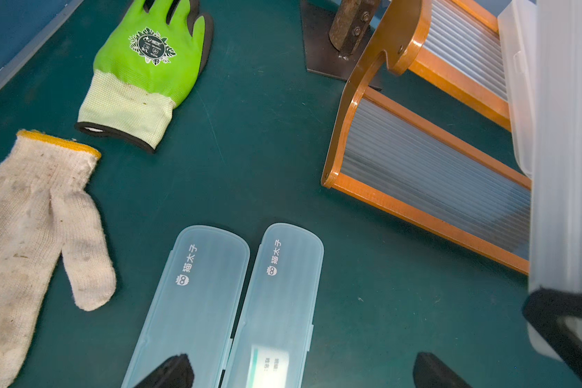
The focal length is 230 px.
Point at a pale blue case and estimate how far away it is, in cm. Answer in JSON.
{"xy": [190, 317], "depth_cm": 21.3}
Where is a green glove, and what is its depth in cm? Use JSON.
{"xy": [151, 58], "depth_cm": 26.4}
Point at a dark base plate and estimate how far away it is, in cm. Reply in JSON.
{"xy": [324, 62], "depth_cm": 36.9}
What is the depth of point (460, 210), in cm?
36.4
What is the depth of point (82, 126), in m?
0.226
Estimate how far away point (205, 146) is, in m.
0.276
